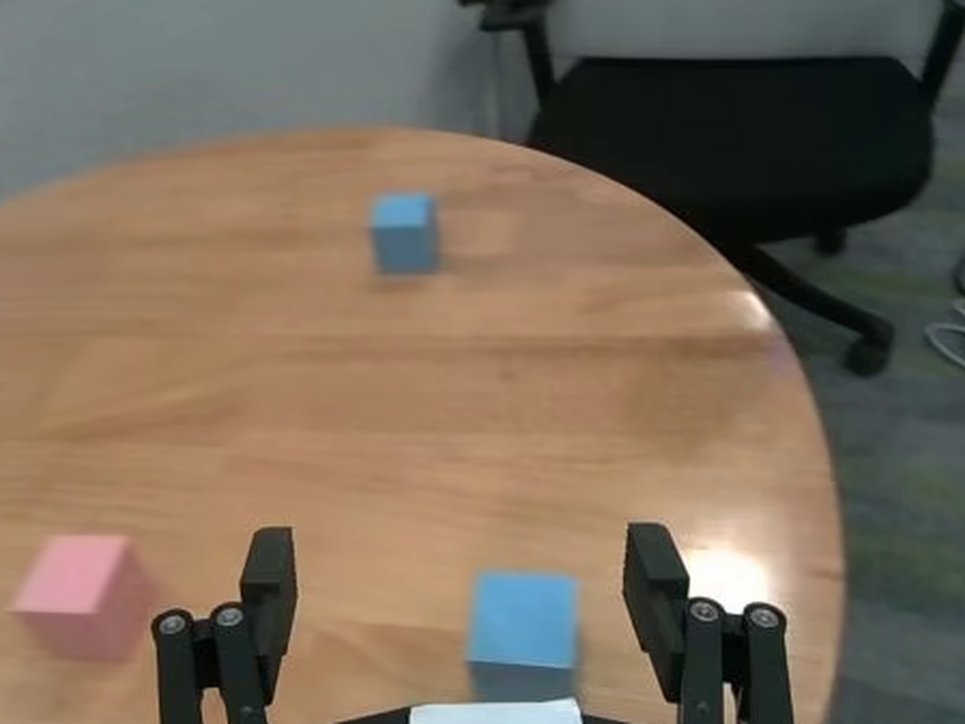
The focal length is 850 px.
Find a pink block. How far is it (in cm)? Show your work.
Location: (84, 598)
Edge pixels: (16, 598), (151, 598)
Apparent span = 151 - 16 = 135 px
True span ~ 4.4 cm
Depth = focal length * true span / apparent span = 850 * 4.4 / 135 = 27.7 cm
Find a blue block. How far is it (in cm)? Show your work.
Location: (400, 218)
Edge pixels: (404, 194), (404, 273)
Apparent span = 273 - 194 = 79 px
True span ~ 4.1 cm
Depth = focal length * true span / apparent span = 850 * 4.1 / 79 = 44.1 cm
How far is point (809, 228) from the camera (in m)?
1.059
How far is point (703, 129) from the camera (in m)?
1.175
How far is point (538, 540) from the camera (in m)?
0.296
